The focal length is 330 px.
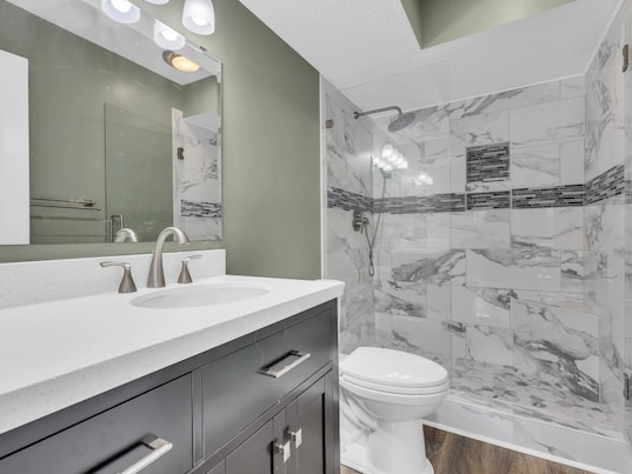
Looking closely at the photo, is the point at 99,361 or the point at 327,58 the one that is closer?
the point at 99,361

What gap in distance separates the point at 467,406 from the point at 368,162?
180 cm

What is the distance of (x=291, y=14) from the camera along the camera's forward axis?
161 cm

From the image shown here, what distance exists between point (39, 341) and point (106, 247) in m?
0.56

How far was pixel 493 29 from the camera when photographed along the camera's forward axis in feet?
5.92

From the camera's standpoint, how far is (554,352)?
2.33 metres

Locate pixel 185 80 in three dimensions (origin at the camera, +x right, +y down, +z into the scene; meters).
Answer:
(-0.52, -0.62, 1.31)

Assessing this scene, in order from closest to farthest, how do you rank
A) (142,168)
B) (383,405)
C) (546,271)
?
(142,168), (383,405), (546,271)

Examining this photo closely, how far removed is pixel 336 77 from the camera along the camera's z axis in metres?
2.25

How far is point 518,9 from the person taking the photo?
5.63 feet

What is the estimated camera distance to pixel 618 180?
1.77 m

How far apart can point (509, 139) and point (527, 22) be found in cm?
97

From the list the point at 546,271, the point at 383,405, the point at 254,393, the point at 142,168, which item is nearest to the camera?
the point at 254,393

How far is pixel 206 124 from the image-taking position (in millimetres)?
1388

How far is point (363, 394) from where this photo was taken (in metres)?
1.57

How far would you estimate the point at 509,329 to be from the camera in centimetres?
252

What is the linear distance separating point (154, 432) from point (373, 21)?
6.17ft

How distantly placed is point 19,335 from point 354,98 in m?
2.42

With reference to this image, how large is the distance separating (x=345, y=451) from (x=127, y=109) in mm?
1883

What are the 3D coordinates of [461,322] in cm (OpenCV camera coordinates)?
(114, 68, 267)

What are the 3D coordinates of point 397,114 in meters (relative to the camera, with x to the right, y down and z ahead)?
(0.63, -0.95, 2.62)

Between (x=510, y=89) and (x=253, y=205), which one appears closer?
(x=253, y=205)

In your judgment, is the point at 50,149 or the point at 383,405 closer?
the point at 50,149
